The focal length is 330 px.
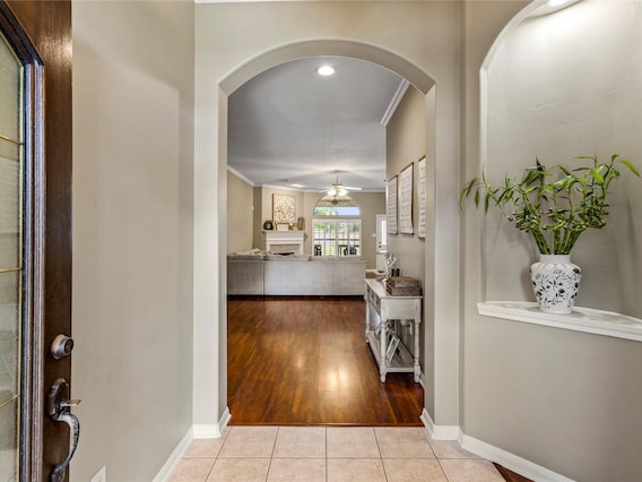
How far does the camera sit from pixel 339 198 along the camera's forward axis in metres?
9.39

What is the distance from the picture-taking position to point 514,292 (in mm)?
2032

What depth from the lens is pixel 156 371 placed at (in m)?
1.73

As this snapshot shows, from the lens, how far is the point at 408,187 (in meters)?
3.44

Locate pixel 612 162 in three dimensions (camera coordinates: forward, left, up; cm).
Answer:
(154, -138, 37)

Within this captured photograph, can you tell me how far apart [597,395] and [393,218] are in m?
2.80

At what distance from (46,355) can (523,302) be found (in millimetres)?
2245

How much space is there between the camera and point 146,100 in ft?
5.31

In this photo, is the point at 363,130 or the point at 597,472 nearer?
the point at 597,472

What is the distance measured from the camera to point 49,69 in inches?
31.0

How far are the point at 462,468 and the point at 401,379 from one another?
118 centimetres

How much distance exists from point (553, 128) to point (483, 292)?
107 cm

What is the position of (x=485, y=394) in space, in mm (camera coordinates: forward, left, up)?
(1967, -986, -917)

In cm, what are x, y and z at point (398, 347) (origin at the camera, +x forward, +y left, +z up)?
(356, -84, -115)

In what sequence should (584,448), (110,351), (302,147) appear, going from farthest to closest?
(302,147) > (584,448) > (110,351)

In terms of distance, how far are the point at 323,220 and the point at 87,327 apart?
10318mm

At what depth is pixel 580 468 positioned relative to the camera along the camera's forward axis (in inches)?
64.4

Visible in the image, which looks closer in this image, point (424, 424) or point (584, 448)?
point (584, 448)

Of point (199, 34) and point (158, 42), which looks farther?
point (199, 34)

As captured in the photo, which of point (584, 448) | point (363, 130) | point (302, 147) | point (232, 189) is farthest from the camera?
point (232, 189)

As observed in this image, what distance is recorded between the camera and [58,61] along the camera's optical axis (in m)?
0.82

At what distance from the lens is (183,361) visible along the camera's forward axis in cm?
206

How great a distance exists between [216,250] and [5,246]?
1456 mm
